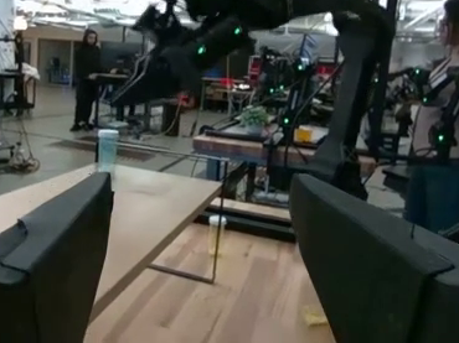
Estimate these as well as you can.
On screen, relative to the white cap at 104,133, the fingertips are lower.
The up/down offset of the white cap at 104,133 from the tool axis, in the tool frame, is 0.134 metres down.
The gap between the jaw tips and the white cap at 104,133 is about 0.425 metres.
